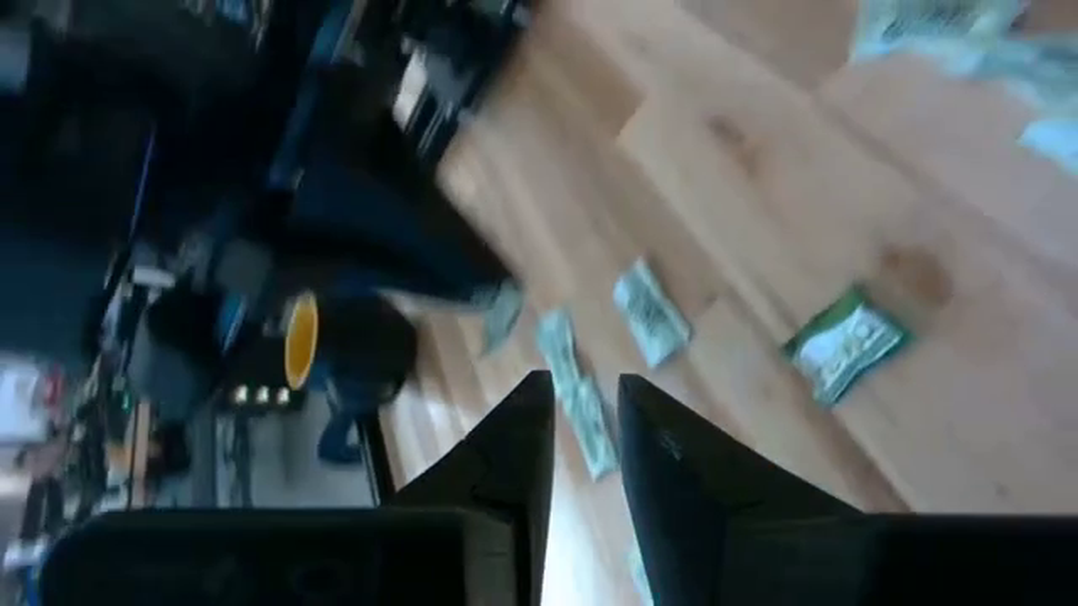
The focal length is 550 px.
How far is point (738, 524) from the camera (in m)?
0.06
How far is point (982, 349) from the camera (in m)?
0.20
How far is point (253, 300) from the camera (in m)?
0.16
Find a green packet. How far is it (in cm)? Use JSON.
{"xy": [848, 339], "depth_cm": 23.7}
